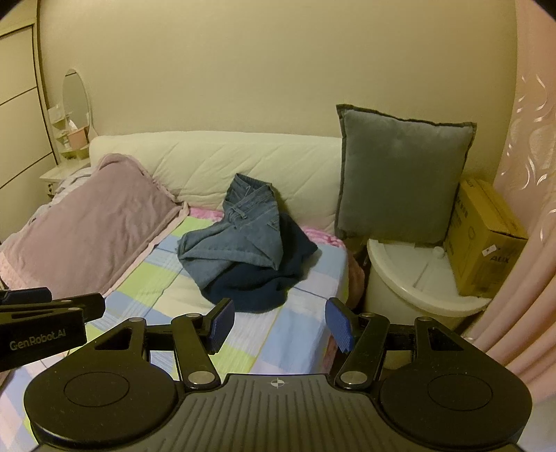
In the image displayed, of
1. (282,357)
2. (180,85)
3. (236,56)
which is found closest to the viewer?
(282,357)

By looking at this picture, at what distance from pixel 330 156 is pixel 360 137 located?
0.146 meters

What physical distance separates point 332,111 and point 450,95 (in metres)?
0.403

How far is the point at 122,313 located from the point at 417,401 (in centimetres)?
76.9

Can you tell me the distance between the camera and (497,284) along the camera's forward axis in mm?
502

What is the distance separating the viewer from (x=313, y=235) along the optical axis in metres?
0.810

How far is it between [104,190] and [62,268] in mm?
355

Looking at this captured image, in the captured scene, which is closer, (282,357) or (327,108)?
(282,357)

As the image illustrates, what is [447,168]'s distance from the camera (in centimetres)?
58.2

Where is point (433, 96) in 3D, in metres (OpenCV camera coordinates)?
(0.487, -0.445, 0.604)

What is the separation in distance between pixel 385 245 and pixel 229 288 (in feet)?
1.601

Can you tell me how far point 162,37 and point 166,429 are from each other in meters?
1.212

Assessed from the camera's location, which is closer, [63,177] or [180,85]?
[180,85]

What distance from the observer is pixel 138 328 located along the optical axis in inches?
3.08

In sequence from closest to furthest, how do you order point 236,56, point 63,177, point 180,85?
point 236,56, point 180,85, point 63,177

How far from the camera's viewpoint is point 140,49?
0.802 m

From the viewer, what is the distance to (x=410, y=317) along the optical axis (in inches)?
25.69

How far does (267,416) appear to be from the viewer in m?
0.046

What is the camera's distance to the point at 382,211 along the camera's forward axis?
72.1cm

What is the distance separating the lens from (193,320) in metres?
0.092

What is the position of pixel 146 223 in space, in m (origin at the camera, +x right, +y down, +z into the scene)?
(-0.474, -0.061, 0.863)

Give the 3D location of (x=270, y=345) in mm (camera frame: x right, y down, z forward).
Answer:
(-13, 233, 546)

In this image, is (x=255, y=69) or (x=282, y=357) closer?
(x=282, y=357)
